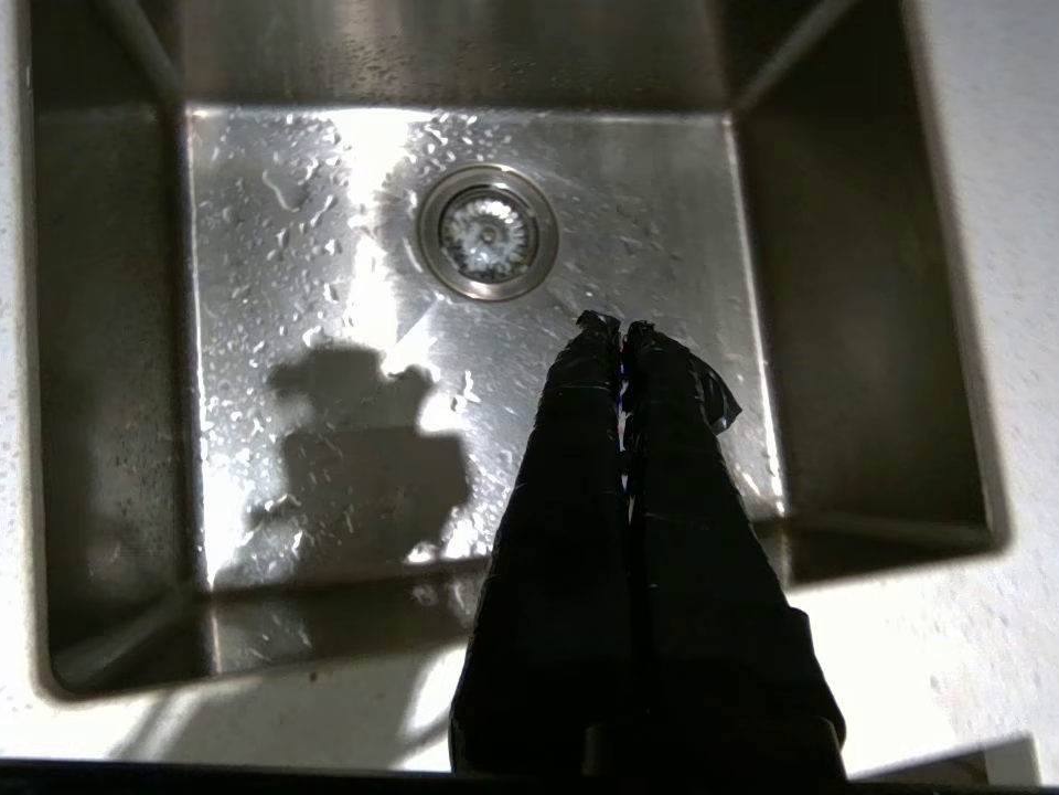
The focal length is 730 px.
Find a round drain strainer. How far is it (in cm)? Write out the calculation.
Location: (488, 239)
Edge pixels: (418, 232), (556, 232)
Size in pixels = 556 - 418 = 138 px
Actual size: about 11.1 cm
Distance from the camera = focal length * actual size / size in pixels = 730 * 11.1 / 138 = 58.7 cm
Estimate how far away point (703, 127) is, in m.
0.633
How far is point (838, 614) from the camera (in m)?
0.380
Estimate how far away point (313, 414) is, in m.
0.539
